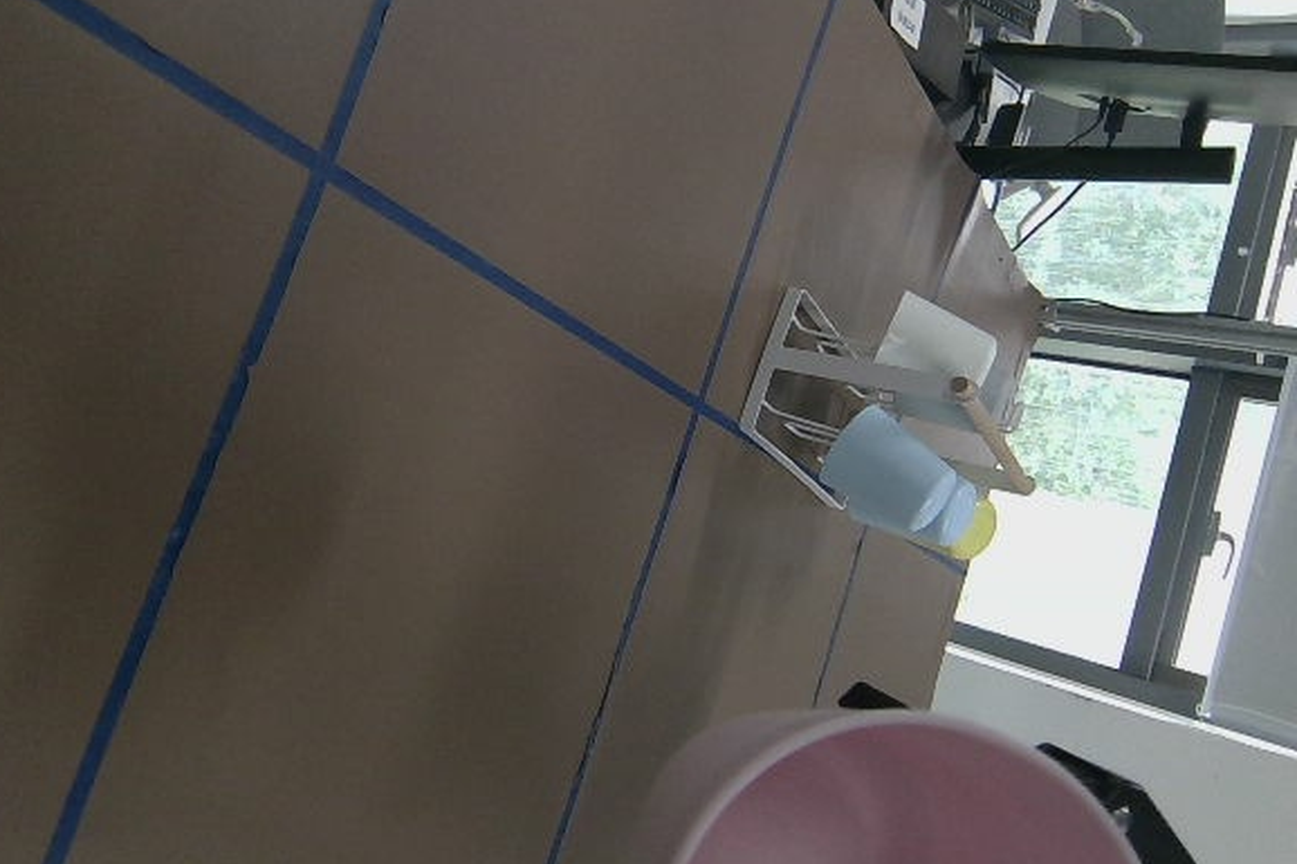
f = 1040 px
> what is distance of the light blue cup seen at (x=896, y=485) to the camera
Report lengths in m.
about 0.795 m
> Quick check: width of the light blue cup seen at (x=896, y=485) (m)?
about 0.098 m
